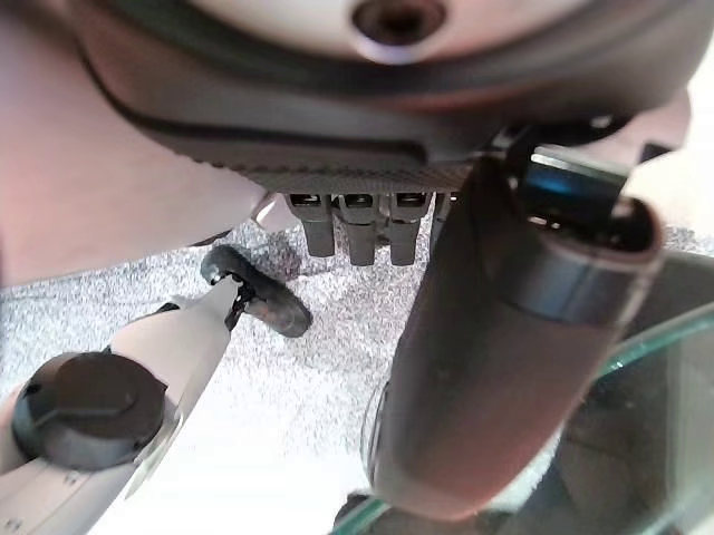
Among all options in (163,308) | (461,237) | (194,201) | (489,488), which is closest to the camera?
(461,237)

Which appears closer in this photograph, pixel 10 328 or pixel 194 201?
pixel 194 201

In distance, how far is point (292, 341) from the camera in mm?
613

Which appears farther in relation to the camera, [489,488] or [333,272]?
[333,272]

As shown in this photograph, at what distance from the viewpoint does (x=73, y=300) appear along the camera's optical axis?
589 millimetres

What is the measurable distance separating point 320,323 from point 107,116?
548 millimetres

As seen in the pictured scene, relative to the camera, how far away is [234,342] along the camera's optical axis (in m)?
0.618

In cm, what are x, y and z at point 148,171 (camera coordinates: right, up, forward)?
(-5.7, 2.8, 8.6)

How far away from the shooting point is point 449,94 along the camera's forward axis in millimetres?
47

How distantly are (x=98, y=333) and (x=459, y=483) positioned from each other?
74.5cm

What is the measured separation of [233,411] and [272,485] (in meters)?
0.188

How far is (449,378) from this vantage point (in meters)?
0.063

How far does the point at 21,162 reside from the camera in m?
0.065

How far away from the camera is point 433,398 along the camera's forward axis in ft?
0.222

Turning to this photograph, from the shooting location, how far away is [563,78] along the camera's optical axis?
1.73 inches

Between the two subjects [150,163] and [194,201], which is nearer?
[150,163]

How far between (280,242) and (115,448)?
15.06 inches

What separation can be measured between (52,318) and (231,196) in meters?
0.713

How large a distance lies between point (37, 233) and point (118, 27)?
0.207ft

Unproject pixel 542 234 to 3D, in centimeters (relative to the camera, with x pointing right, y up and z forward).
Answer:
(2.2, 0.6, 4.5)

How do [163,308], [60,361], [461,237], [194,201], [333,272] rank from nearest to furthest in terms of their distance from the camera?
[461,237], [194,201], [60,361], [163,308], [333,272]

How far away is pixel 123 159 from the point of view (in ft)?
0.259

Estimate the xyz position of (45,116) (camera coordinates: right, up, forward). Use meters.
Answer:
(-0.059, 0.029, 0.060)
